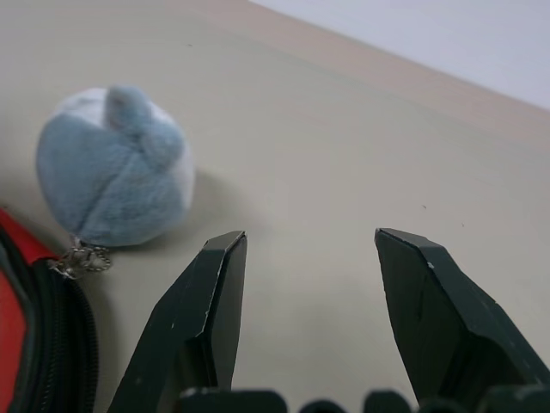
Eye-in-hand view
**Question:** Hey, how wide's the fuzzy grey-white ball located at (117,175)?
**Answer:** 6.6 centimeters

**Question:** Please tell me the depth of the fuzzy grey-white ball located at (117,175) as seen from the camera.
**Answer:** 13.9 centimeters

